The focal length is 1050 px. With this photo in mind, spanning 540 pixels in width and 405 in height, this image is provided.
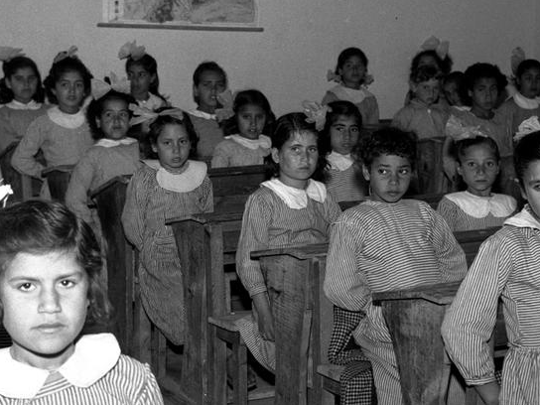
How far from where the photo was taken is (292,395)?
3.68 metres

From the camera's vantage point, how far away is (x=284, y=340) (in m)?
3.71

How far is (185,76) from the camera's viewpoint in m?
8.50

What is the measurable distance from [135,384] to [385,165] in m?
2.03

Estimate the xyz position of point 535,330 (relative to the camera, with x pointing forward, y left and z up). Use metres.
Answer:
(2.77, -0.68, -0.33)

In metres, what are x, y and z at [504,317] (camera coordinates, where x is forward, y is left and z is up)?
(2.89, -0.63, -0.31)

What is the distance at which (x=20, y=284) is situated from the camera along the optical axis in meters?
1.72

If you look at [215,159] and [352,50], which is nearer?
[215,159]

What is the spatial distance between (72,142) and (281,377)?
346 centimetres

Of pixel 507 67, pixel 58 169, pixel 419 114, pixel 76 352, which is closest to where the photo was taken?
pixel 76 352

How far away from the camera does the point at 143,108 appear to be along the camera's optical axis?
529cm

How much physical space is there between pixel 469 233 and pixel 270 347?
0.83 m

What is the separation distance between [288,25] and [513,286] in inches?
249

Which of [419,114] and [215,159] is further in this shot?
[419,114]

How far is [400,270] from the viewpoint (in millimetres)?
3506

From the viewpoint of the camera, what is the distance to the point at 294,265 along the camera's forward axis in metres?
3.62

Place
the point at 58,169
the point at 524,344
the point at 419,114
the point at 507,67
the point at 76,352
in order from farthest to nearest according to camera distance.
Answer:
the point at 507,67
the point at 419,114
the point at 58,169
the point at 524,344
the point at 76,352

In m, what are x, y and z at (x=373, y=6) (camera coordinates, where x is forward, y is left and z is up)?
(9.20, -0.90, 1.70)

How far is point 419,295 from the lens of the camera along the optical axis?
9.64 feet

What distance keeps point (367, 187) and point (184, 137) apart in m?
1.31

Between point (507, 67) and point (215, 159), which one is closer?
point (215, 159)

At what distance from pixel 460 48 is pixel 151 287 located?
565cm

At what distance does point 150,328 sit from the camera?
489 cm
